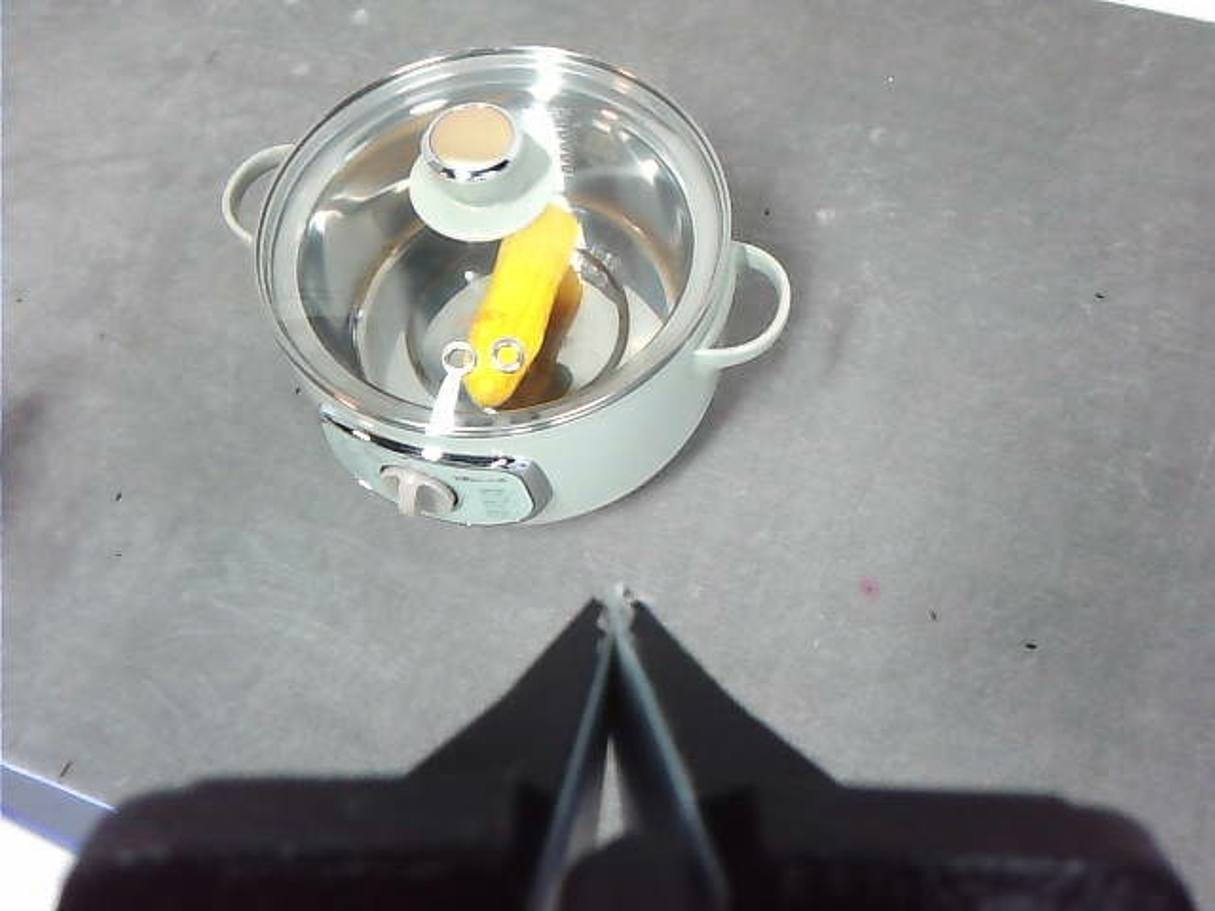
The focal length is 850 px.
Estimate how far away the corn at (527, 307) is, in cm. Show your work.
Physical size ~ 3.8 cm
Opposite edges: (486, 293), (551, 316)
Size in pixels = sqrt((551 - 486)**2 + (316 - 293)**2) = 69 px
Depth = focal length * physical size / size in pixels = 850 * 3.8 / 69 = 46.8 cm
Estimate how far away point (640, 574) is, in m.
0.49
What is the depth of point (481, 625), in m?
0.48
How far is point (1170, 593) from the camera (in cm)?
47.9
